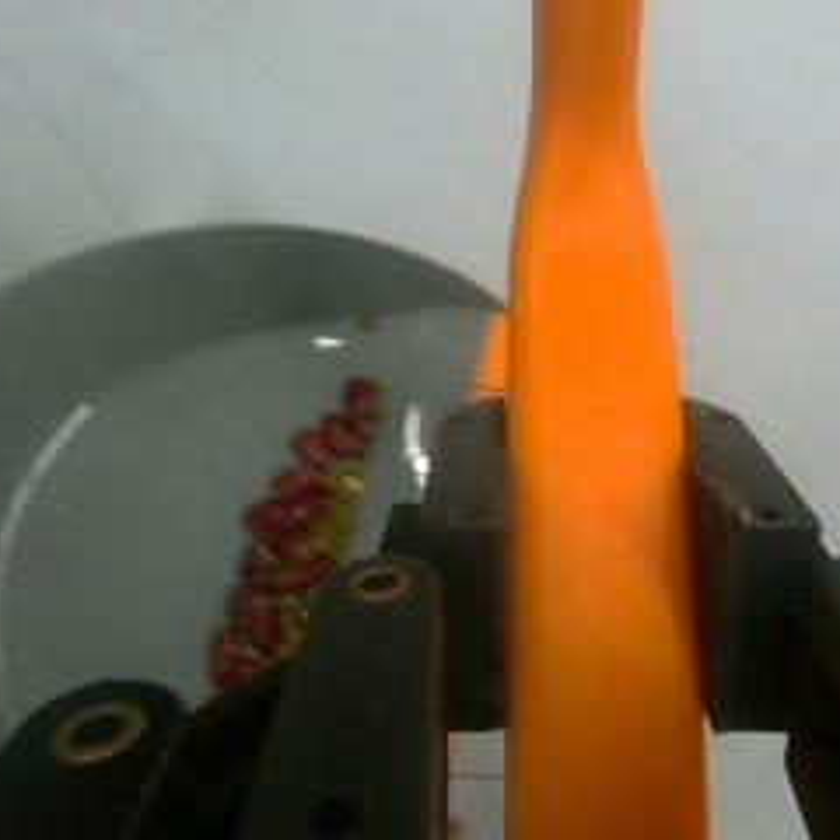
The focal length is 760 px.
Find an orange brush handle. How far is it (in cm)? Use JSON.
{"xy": [603, 649], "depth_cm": 8.2}
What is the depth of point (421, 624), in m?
0.065
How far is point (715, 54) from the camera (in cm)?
29.8
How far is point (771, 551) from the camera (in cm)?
7.5
